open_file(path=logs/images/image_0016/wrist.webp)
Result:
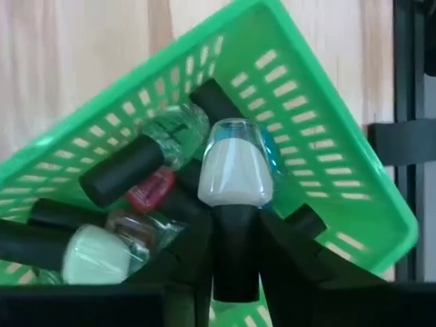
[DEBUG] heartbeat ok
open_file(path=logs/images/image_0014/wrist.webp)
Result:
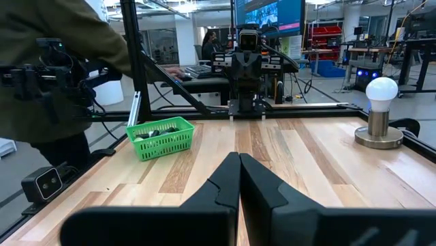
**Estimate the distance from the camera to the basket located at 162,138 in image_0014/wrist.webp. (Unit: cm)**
52.1 cm

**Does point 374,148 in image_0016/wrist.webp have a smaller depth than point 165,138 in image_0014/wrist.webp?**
yes

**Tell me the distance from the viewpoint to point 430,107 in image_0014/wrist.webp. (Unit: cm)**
330.5 cm

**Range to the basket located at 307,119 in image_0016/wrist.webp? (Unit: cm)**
12.2 cm

